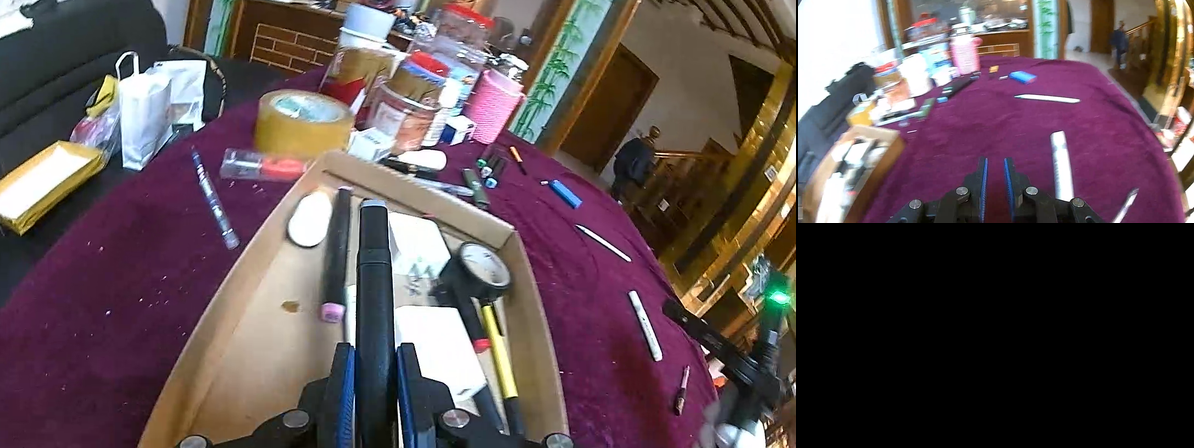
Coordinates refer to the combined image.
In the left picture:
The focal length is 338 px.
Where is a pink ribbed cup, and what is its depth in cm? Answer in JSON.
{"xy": [496, 106], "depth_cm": 54.0}
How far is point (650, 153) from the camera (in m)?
2.256
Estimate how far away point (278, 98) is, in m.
0.336
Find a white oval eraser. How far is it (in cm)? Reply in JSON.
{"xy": [310, 218], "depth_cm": 24.0}
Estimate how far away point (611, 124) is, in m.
3.763
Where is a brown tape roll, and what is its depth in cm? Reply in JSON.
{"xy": [304, 122], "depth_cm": 30.4}
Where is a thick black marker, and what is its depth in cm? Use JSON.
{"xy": [375, 290], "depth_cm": 13.2}
